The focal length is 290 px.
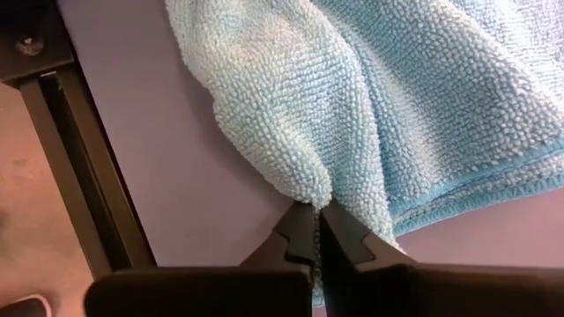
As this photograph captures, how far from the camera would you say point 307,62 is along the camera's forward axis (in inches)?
3.77

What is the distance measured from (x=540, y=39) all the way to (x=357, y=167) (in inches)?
3.96

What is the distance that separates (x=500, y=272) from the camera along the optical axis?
35mm

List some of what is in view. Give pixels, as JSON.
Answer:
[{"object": "matching dark rail", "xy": [65, 132]}]

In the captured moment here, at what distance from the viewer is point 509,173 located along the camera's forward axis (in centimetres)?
10.5

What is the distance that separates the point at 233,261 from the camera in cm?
10.8

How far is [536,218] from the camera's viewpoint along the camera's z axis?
0.124 metres

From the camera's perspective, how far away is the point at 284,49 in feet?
0.312

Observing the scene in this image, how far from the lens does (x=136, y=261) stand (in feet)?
0.346

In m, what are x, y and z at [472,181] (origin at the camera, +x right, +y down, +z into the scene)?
(0.073, 0.008, 0.108)

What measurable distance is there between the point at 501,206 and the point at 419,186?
49 mm

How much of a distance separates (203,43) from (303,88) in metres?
0.039

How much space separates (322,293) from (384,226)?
3.1 centimetres

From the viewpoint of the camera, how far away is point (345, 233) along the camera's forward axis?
7.3 cm

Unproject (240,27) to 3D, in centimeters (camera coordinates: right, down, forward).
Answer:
(-1.5, -4.6, 9.9)
